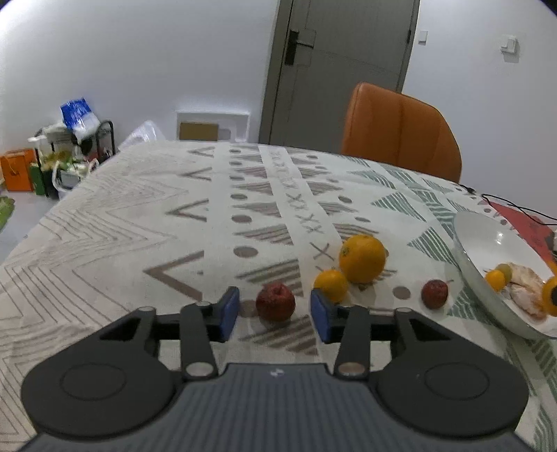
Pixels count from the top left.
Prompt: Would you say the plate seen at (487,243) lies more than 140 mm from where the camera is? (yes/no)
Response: yes

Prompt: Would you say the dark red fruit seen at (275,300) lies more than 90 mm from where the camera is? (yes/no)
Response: yes

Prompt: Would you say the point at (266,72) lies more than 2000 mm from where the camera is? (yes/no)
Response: no

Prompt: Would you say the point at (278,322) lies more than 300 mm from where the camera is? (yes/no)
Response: no

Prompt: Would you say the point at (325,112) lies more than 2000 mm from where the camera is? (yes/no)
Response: no

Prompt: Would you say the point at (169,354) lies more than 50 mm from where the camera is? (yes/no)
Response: yes

